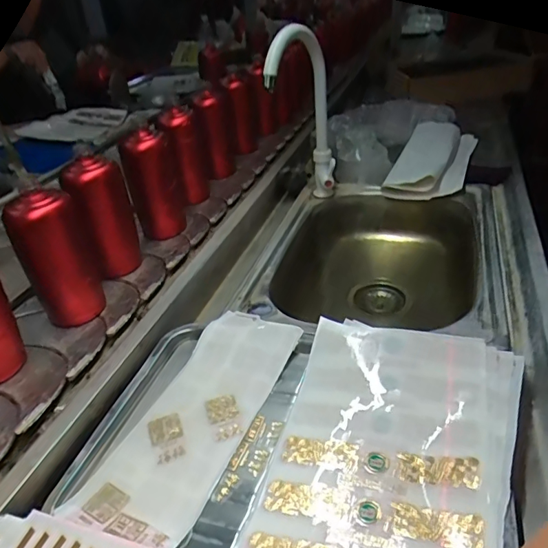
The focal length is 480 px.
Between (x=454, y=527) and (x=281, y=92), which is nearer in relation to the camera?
(x=454, y=527)

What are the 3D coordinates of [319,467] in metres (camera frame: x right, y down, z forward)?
(0.042, 0.179, 0.441)

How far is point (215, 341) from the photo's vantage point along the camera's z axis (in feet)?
1.961

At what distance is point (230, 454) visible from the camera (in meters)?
0.465

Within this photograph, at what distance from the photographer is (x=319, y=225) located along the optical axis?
0.972 m

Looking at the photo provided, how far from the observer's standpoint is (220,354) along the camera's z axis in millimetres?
580

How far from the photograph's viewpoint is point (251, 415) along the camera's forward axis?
0.507 m

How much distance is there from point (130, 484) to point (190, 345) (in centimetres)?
19.1

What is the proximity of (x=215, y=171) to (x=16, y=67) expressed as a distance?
0.800 meters

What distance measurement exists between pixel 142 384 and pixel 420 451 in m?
0.312

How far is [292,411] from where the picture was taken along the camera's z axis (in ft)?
1.643

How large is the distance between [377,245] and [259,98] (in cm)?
45.7

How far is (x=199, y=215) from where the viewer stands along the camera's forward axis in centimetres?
85.3

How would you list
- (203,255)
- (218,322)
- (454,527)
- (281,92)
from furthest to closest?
1. (281,92)
2. (203,255)
3. (218,322)
4. (454,527)

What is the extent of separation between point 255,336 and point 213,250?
0.623 ft

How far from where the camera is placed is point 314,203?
0.937 m

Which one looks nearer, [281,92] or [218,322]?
[218,322]

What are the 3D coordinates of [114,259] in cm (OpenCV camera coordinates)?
(-23.5, -2.1, 70.6)

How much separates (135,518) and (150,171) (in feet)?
1.647

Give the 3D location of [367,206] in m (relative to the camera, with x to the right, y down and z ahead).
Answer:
(0.188, -0.137, 0.962)

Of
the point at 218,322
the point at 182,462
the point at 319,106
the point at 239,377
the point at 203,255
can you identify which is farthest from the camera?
the point at 319,106

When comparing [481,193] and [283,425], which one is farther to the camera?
[481,193]

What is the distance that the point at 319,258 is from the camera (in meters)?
1.013
